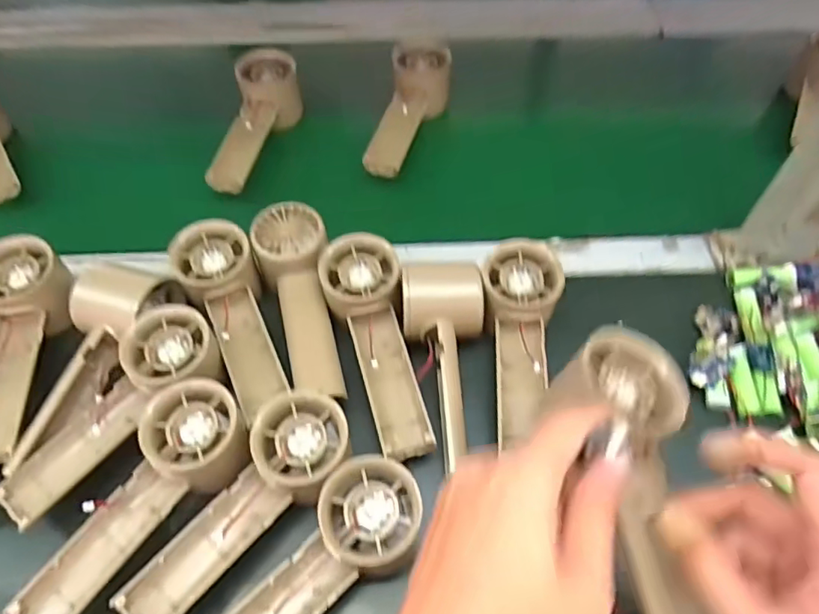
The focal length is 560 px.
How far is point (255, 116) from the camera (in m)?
0.500
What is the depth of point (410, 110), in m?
0.507
